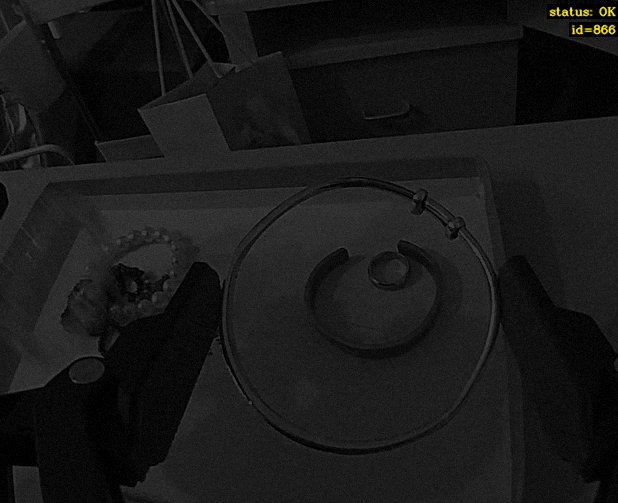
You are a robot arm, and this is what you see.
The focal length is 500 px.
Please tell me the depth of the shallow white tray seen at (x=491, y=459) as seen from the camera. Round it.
About 19 centimetres
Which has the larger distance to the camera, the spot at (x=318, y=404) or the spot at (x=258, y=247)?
The spot at (x=258, y=247)
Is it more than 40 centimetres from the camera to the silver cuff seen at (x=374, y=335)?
No
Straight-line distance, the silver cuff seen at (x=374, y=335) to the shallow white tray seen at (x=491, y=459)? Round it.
About 8 centimetres
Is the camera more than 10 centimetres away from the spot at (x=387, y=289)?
Yes
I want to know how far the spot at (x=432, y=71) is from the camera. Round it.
About 62 centimetres
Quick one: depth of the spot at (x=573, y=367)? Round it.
About 8 centimetres
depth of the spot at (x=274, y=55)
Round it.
About 58 centimetres
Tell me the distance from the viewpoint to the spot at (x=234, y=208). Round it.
About 31 centimetres
